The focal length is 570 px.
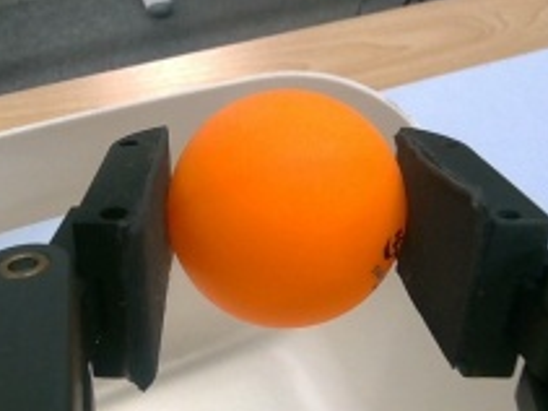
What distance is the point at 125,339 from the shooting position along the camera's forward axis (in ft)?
0.276

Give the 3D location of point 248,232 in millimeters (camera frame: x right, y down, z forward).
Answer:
(-5, 5, 98)

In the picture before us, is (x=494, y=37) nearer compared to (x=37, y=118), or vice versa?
(x=37, y=118)

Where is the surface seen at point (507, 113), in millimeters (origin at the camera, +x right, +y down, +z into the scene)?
(154, -61, 383)

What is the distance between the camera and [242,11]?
5.139 feet

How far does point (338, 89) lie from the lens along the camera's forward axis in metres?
0.166

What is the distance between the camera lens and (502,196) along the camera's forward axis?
0.288ft

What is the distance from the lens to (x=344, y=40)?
1.482ft

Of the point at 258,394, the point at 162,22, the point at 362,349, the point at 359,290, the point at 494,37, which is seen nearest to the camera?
the point at 359,290

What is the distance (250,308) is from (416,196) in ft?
0.121

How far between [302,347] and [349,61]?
0.251 metres

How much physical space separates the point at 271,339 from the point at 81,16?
4.725 ft

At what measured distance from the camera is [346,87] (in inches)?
6.46

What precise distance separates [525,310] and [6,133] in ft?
0.427

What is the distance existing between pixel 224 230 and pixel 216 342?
0.579 ft

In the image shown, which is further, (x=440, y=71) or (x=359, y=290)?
(x=440, y=71)

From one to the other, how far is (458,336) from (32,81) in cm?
142.1

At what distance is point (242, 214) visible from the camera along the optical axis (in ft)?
0.320

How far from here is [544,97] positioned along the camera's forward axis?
395mm

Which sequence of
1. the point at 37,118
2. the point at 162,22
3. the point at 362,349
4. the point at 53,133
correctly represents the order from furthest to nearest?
the point at 162,22
the point at 37,118
the point at 362,349
the point at 53,133

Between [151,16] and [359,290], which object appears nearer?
[359,290]

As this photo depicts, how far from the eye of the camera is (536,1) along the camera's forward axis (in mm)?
507

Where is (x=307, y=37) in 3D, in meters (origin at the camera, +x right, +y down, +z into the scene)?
(0.026, -0.131, 0.449)
